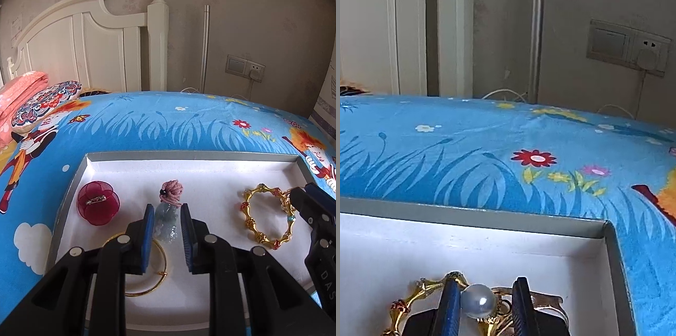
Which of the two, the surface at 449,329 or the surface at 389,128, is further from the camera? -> The surface at 389,128.
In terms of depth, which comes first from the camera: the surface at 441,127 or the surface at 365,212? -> The surface at 365,212.
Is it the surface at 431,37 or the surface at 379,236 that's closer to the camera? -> The surface at 379,236.
